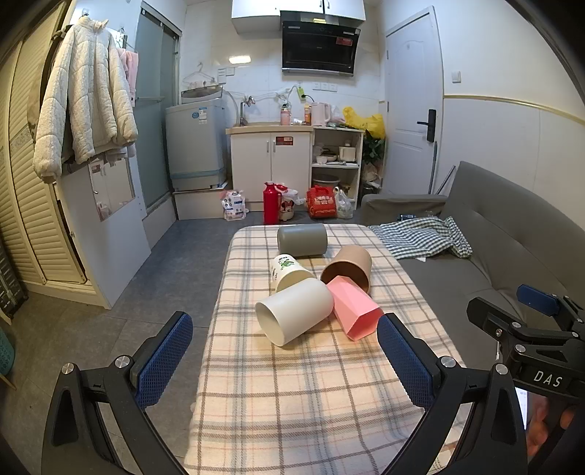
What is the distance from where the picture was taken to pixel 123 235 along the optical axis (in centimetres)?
112.8

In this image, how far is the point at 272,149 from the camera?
1.813 m

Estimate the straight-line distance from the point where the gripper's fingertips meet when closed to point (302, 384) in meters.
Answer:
0.189

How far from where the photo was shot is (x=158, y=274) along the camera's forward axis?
1.277 meters

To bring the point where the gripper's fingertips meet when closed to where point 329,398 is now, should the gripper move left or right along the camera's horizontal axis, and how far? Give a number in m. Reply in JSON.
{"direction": "right", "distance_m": 0.057}

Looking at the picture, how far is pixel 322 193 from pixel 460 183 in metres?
1.189

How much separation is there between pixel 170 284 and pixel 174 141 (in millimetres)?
1257

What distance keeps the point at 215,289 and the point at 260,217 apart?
95.7cm

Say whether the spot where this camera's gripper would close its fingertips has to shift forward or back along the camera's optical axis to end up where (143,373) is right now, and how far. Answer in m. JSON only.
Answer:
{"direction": "back", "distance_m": 0.071}

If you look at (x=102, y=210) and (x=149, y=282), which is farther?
(x=149, y=282)

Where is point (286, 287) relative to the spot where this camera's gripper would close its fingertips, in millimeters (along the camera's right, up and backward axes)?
(4, -23, -221)

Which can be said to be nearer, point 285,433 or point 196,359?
point 285,433

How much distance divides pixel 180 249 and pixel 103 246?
2.076ft

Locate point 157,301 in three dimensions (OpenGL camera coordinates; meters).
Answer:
(-0.694, -0.278, -1.068)

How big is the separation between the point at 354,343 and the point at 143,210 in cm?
164.5

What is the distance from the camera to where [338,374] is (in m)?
0.267

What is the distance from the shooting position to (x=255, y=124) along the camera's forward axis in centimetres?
200.1

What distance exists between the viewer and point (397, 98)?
5.087 ft

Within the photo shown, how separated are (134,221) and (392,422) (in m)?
1.607

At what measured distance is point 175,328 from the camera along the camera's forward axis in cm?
8.8

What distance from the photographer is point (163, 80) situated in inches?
54.40

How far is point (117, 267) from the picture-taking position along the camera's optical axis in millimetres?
1071

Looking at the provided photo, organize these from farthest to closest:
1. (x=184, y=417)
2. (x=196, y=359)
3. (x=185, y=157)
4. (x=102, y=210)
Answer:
(x=185, y=157) > (x=102, y=210) > (x=196, y=359) > (x=184, y=417)

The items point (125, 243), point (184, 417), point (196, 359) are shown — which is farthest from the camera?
point (125, 243)

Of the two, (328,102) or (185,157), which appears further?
(328,102)

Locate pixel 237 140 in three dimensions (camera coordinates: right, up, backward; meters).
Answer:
(-0.412, 0.953, -1.755)

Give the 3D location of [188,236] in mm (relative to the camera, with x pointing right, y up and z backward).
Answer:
(-781, 110, -1700)
